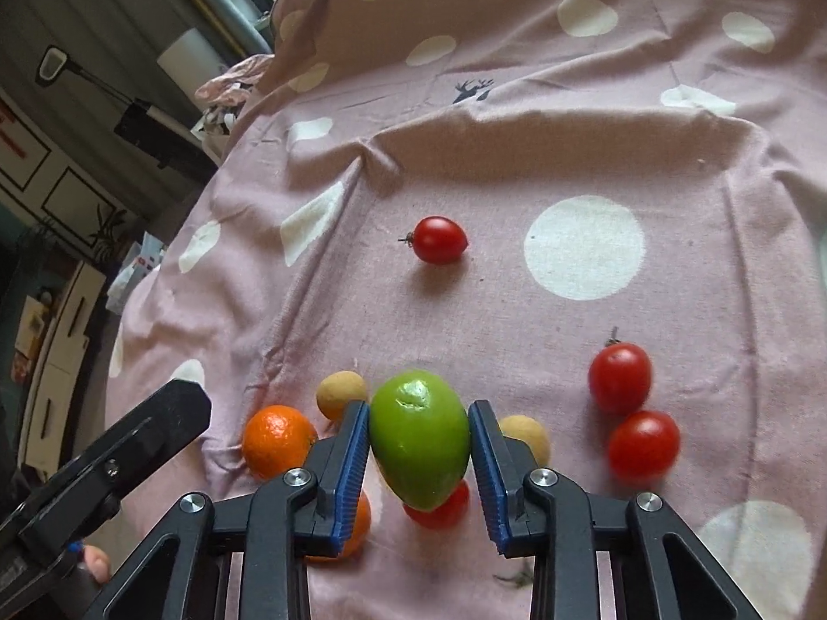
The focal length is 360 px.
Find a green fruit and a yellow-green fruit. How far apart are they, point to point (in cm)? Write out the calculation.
Green fruit: at (420, 437), depth: about 10.3 cm
Yellow-green fruit: at (527, 429), depth: about 12.9 cm
Difference across the image: about 4.2 cm
Depth difference = 12.9 - 10.3 = 2.6 cm
Total distance = sqrt(difference across the image^2 + depth difference^2) = sqrt(4.2^2 + 2.6^2) = 4.9 cm
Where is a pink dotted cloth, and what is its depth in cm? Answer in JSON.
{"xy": [644, 114], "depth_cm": 16.2}
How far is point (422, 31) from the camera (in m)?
0.36
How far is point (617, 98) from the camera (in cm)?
20.6
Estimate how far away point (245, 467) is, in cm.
16.9
